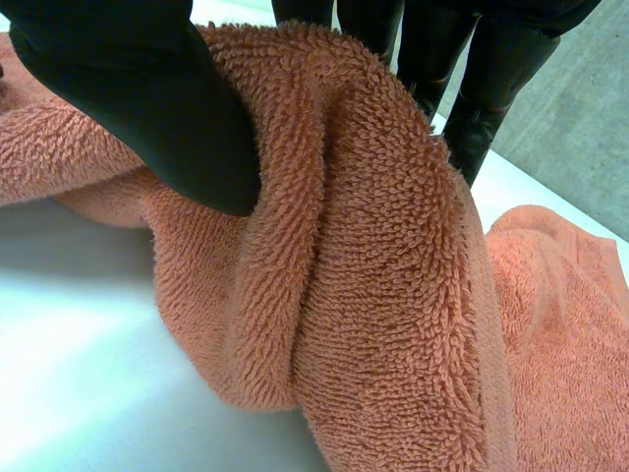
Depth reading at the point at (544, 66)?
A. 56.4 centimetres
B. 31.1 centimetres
A
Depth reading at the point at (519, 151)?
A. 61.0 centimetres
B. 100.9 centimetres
A
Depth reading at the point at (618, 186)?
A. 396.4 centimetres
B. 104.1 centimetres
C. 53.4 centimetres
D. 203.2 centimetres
C
